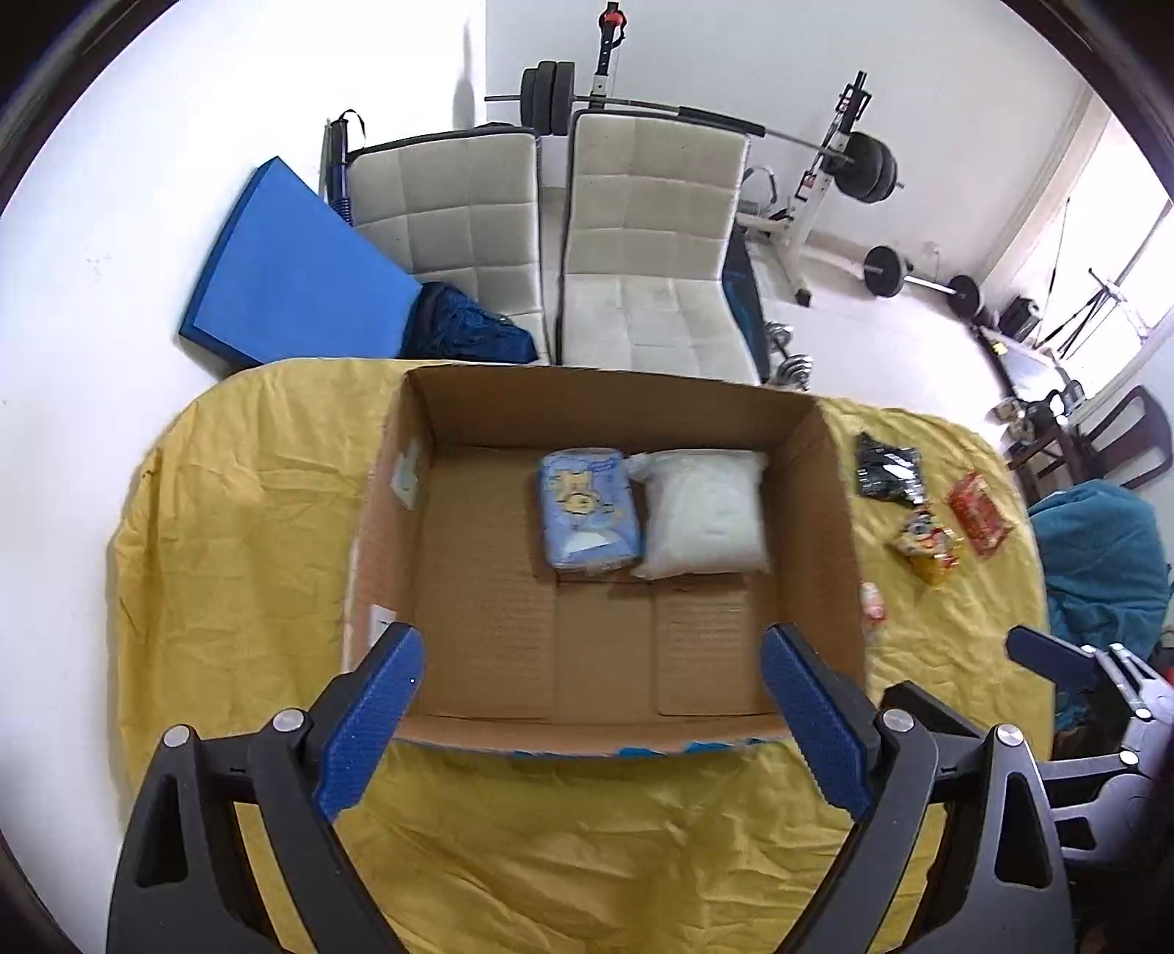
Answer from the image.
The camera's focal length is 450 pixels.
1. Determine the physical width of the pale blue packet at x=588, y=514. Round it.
The pale blue packet at x=588, y=514 is roughly 3 inches across.
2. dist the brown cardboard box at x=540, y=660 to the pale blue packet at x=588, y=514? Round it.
The actual distance between the brown cardboard box at x=540, y=660 and the pale blue packet at x=588, y=514 is close to 5 inches.
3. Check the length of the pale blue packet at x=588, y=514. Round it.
The estimate for the length of the pale blue packet at x=588, y=514 is 4 inches.
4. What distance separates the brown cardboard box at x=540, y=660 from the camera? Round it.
The distance from the camera to the brown cardboard box at x=540, y=660 is 14 inches.
